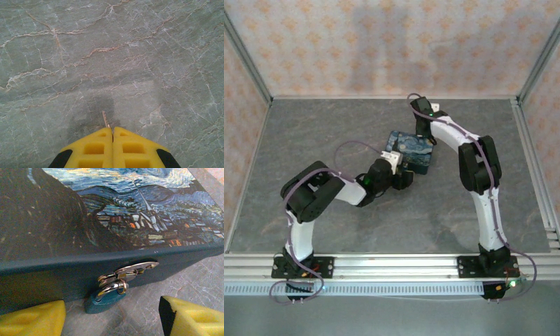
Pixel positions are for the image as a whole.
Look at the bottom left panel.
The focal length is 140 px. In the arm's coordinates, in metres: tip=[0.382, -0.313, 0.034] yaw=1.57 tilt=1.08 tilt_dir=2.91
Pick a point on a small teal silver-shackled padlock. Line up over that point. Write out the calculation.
Small teal silver-shackled padlock: pixel (103, 300)
Going straight down, the gripper lands at: (112, 303)
Error right in the image ≈ -0.006 m
Error up in the image ≈ 0.001 m
Image right, in the arm's axes = (cos(yaw), sin(yaw)) = (cos(1.57), sin(1.57)) = (0.001, 1.000)
Image up, in the arm's axes = (-sin(yaw), cos(yaw)) = (-1.000, 0.001)
Move = error right * image right + error up * image up = -0.006 * (0.001, 1.000) + 0.001 * (-1.000, 0.001) = (-0.001, -0.006) m
New position = tip + move = (0.382, -0.313) + (-0.001, -0.006) = (0.381, -0.319) m
Distance to move = sqrt((-0.001)^2 + (-0.006)^2) = 0.006 m
Lined up to begin with (within 0.02 m)? 0.006 < 0.02, so yes
